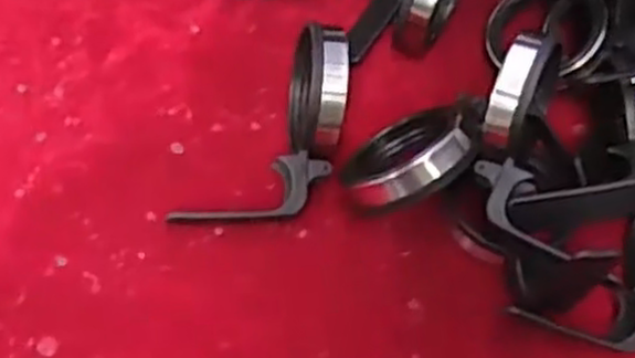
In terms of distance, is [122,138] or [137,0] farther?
[137,0]

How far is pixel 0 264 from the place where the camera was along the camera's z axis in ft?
1.368

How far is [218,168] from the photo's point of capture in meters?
0.468

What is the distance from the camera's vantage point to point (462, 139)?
16.72 inches

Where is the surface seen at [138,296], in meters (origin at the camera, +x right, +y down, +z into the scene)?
(-0.088, 0.057, 0.416)

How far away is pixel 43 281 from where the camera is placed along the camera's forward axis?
41.4cm

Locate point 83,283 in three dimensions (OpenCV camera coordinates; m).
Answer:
(-0.115, 0.051, 0.416)

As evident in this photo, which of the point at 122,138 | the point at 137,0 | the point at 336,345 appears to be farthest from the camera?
the point at 137,0

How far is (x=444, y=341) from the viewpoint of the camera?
1.368 ft

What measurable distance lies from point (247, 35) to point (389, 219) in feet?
0.498

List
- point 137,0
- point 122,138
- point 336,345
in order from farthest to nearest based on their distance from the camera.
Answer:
point 137,0, point 122,138, point 336,345

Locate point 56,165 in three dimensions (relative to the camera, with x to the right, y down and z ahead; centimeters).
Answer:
(-14.0, -0.7, 45.6)

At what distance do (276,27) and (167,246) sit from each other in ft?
0.548

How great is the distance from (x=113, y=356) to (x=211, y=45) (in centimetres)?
20.4

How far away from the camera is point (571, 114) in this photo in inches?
20.73

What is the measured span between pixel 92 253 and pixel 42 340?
5.1 centimetres

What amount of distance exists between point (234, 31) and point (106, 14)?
8.0 cm

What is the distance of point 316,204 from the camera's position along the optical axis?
17.93 inches

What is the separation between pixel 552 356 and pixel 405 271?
8.1cm

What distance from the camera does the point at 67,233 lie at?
432mm

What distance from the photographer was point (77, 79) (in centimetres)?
49.0

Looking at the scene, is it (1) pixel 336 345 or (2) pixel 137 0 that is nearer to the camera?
(1) pixel 336 345
